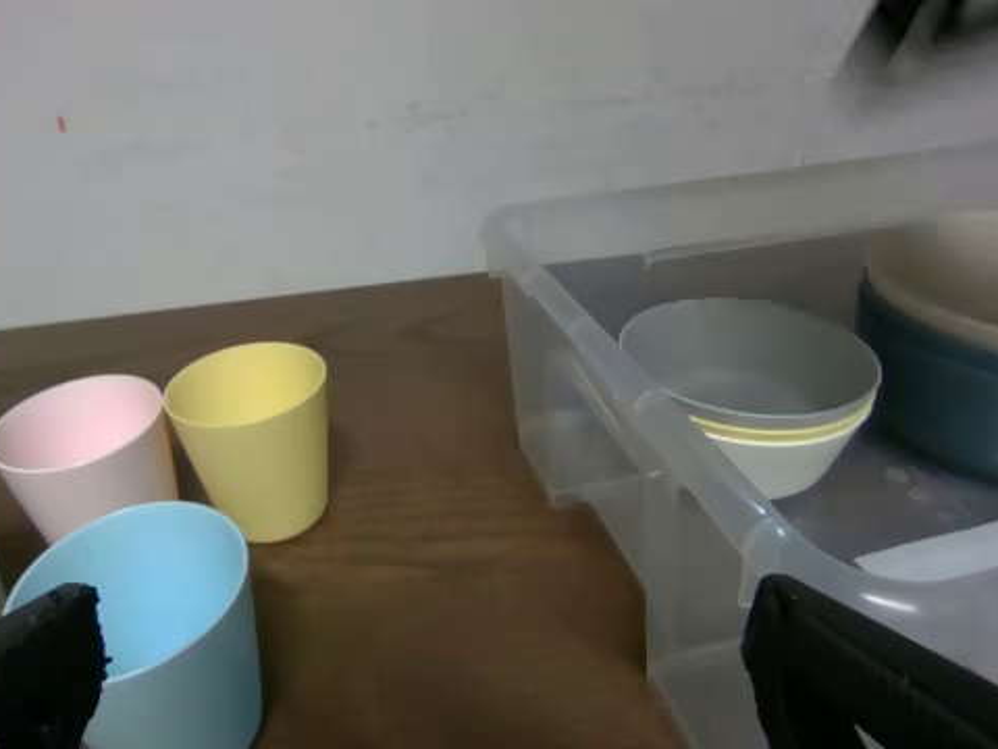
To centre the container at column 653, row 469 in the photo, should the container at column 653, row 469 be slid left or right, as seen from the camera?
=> left
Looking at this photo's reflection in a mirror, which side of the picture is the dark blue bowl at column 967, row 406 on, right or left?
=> left
